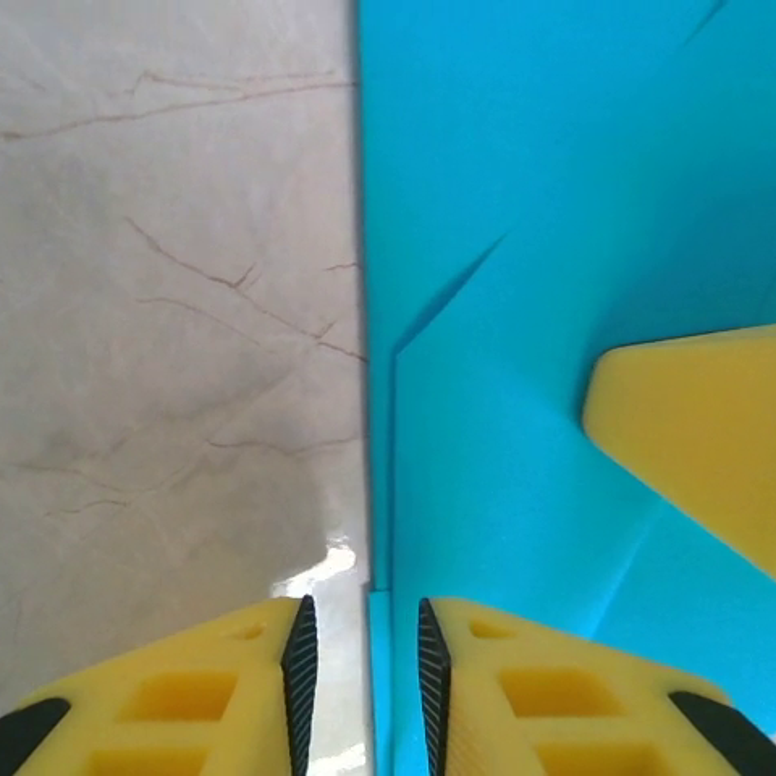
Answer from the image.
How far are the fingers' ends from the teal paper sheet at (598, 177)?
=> about 82 mm
